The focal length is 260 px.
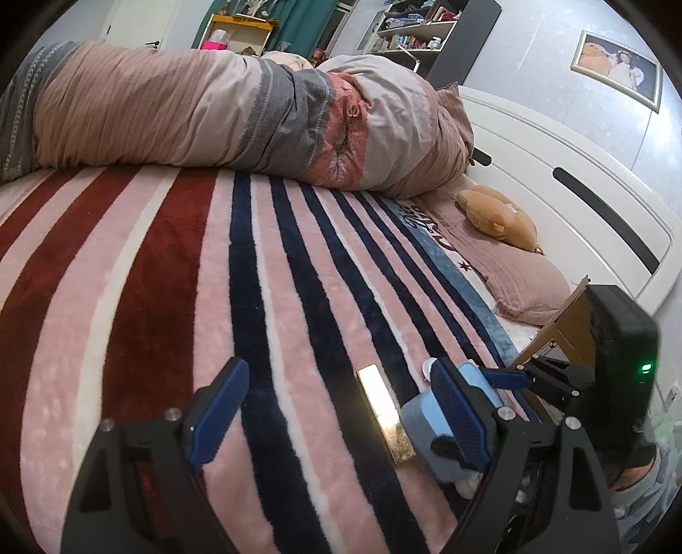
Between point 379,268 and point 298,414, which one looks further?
point 379,268

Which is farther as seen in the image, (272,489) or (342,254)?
(342,254)

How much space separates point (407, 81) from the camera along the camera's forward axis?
0.432m

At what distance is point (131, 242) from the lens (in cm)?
21.7

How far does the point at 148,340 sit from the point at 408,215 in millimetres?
629

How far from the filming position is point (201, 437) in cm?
6.6

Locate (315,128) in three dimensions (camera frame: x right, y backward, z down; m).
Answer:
(-0.046, -0.430, -0.305)

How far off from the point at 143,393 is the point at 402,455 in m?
0.197

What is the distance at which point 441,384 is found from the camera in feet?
0.345

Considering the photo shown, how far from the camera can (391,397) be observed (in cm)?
22.0

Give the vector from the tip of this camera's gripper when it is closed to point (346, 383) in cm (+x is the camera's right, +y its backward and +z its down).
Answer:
(0.6, -8.3, 4.6)

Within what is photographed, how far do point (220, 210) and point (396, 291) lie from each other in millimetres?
274

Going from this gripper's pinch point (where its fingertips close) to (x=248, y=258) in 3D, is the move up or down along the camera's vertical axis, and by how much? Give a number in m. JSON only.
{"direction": "up", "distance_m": 0.069}

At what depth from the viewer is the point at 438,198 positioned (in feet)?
2.280

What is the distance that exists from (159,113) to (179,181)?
0.128 m

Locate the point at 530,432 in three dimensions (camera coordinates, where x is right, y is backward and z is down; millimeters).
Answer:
(63, -59, 48)

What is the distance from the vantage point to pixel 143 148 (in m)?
0.292

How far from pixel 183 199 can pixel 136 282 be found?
0.595 ft

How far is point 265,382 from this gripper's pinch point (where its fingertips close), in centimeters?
8.5

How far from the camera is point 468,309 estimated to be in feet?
1.316

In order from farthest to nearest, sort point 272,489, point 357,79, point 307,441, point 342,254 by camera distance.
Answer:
point 357,79, point 342,254, point 307,441, point 272,489

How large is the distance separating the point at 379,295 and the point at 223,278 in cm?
18.9

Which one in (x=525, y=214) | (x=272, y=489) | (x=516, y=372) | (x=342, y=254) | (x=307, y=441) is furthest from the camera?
(x=525, y=214)

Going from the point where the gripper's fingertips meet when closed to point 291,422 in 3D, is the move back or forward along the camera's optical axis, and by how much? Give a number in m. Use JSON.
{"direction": "forward", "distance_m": 0.038}

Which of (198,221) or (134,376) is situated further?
(198,221)

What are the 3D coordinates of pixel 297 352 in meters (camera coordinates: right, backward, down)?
(-0.036, -0.218, 0.054)

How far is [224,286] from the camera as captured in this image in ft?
0.778
